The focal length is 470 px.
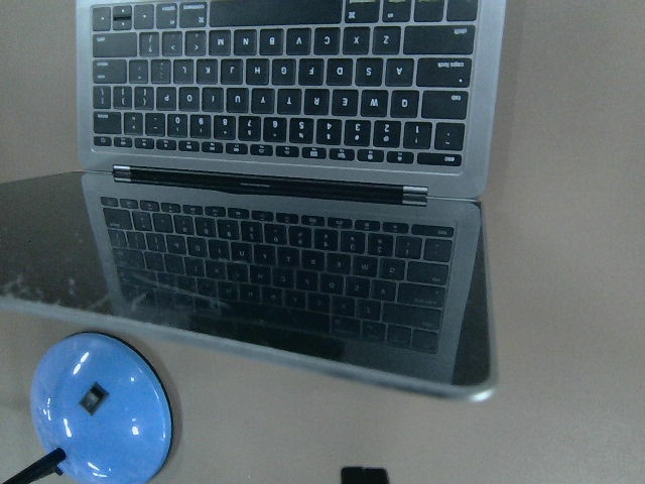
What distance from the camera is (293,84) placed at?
30.6 cm

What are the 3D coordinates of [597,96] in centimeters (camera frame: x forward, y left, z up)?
(26.4, -15.6, 8.2)

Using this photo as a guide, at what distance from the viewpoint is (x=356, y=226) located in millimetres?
231

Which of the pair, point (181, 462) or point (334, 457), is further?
point (181, 462)

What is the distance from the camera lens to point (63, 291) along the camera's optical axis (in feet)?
0.46

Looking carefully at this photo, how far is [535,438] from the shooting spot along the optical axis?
300 mm

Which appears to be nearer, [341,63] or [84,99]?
[341,63]

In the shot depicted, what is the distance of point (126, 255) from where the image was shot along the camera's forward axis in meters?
0.18

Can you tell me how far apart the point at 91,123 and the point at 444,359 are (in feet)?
1.13

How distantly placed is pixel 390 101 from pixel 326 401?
0.704ft

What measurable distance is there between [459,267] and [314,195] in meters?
0.16

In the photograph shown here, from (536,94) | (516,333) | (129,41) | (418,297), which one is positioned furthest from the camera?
(129,41)

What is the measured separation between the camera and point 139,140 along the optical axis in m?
0.35

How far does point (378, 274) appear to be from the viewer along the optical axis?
16.3 centimetres

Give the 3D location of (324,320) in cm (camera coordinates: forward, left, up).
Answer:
(12.7, 0.0, -2.2)

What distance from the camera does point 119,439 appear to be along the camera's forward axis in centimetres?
38.0

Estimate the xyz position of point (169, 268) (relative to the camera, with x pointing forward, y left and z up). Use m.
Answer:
(0.163, 0.054, -0.010)

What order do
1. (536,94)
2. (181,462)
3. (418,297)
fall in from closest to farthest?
1. (418,297)
2. (536,94)
3. (181,462)

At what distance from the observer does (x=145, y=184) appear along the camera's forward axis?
1.108 feet

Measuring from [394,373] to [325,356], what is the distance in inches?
0.64

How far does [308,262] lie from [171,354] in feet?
0.81

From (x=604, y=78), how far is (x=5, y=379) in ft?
1.76

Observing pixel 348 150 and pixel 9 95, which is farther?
pixel 9 95
